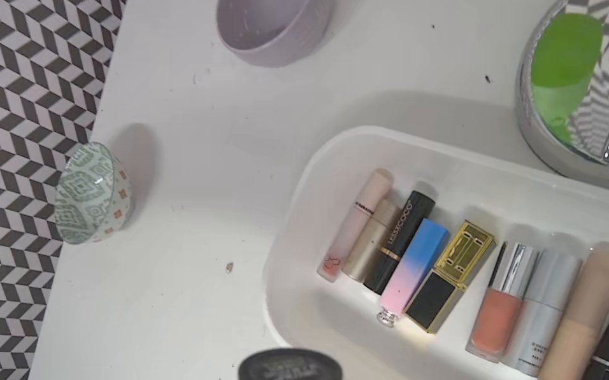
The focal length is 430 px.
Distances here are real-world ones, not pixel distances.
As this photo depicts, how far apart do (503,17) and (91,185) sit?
0.46 metres

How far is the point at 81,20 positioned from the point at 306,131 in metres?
0.44

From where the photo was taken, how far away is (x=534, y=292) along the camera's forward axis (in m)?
0.28

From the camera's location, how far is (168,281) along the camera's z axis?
1.504 feet

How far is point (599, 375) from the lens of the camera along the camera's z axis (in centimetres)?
25.5

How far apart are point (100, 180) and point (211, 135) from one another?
16.0cm

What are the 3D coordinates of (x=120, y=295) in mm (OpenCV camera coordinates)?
(-225, 121, 490)

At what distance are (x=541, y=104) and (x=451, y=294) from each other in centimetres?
13.4

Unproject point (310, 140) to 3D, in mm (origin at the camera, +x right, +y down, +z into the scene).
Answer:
(5, -41, 419)

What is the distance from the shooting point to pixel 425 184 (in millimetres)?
347

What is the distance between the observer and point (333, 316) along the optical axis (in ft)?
1.17

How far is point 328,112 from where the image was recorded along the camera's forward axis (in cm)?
41.9

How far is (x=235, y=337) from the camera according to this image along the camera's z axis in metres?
0.40

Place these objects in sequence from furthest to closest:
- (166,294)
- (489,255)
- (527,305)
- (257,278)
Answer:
1. (166,294)
2. (257,278)
3. (489,255)
4. (527,305)

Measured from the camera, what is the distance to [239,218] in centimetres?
43.5

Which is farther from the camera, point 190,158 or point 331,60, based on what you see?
point 190,158

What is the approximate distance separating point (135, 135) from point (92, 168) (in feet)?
0.23

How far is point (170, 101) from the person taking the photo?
0.54 meters

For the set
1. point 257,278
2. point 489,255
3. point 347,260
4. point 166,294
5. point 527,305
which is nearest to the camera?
point 527,305

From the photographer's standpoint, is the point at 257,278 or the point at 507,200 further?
the point at 257,278

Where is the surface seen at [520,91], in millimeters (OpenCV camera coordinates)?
(151, -62, 335)

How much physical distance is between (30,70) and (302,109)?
1.366ft

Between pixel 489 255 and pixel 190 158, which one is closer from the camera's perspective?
pixel 489 255
